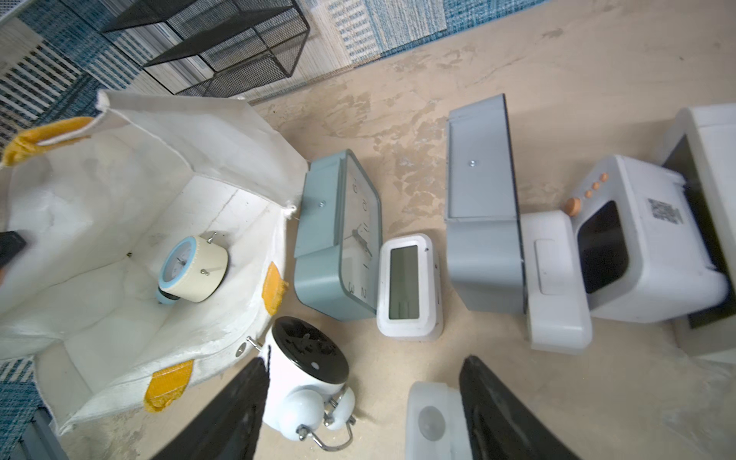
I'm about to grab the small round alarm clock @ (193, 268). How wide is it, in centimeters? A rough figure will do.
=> Approximately 9 cm
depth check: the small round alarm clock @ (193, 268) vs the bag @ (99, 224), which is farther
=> The small round alarm clock
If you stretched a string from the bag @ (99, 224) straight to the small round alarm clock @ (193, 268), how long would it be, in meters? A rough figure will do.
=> Approximately 0.11 m
